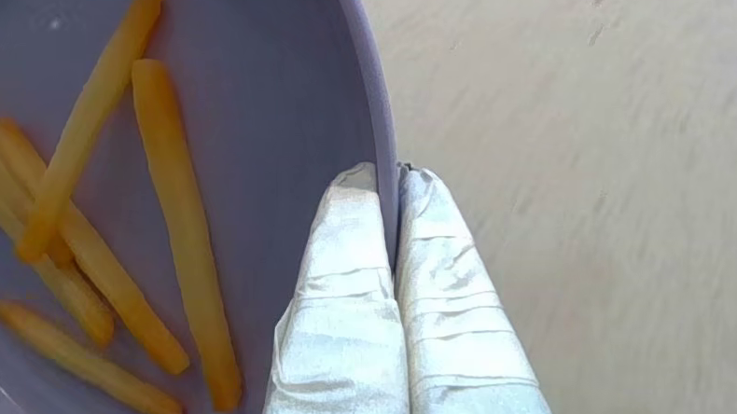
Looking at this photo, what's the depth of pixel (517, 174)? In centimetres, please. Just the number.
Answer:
26.4
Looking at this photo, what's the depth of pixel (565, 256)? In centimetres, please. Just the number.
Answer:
25.8
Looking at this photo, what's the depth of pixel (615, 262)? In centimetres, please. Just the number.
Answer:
25.5
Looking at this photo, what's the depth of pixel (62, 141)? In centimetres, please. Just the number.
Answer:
16.7
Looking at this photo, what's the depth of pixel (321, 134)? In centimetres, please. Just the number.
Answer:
15.0
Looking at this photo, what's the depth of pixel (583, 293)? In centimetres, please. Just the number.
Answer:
25.6
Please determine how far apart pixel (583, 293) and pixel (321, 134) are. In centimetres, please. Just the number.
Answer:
15.6
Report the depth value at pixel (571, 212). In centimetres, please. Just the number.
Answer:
25.9
